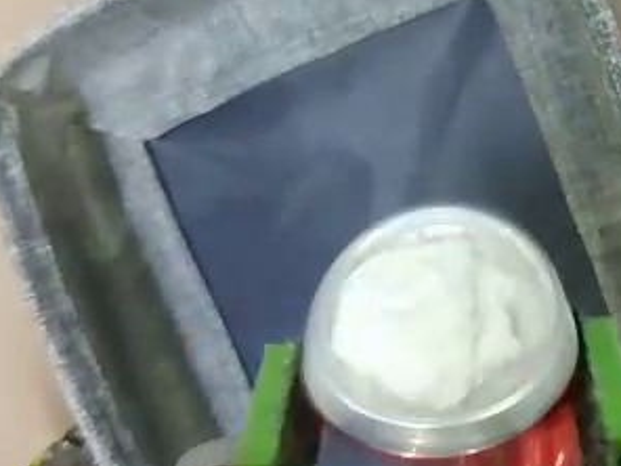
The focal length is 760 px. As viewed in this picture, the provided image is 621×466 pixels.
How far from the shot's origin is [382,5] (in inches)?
11.17

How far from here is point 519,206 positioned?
0.29 meters

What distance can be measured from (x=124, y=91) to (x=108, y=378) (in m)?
0.12

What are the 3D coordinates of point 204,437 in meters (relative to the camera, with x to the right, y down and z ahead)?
(-0.049, 0.092, 0.334)

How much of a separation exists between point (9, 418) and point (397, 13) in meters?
0.30

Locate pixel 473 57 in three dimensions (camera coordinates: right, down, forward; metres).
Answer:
(0.062, -0.068, 0.284)

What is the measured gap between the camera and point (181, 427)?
325mm

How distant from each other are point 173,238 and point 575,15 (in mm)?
193

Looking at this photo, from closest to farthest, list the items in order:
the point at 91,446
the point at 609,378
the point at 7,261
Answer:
the point at 609,378 < the point at 91,446 < the point at 7,261

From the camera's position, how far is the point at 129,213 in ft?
1.10

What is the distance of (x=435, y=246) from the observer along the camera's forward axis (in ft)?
0.44

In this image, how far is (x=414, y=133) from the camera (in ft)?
0.98

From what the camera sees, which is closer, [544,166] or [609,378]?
[609,378]

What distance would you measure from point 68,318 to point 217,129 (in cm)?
10.2

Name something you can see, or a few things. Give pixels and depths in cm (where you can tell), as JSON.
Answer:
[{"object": "grey felt rectangular basket", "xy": [61, 108], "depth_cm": 30.2}, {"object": "crushed shiny red metal can", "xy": [529, 464]}]

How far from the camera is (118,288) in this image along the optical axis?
1.046 ft

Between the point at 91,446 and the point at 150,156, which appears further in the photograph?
the point at 150,156

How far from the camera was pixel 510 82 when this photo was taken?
28.1 centimetres
